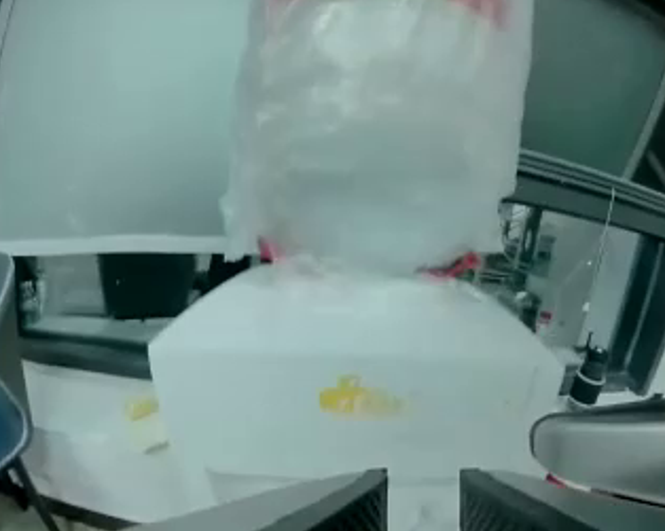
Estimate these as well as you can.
By my estimate, point column 644, row 415 is 2.9 inches from the camera.
Point column 469, row 309 sits 9.9 inches from the camera.
Comparing how far point column 221, row 331 and point column 479, row 229 are from the camera, the nearer is point column 221, row 331.
Of point column 430, row 227 and point column 545, row 373, the camera is farther from point column 430, row 227.
Point column 331, row 106 lies at roughly 7.9 inches from the camera.
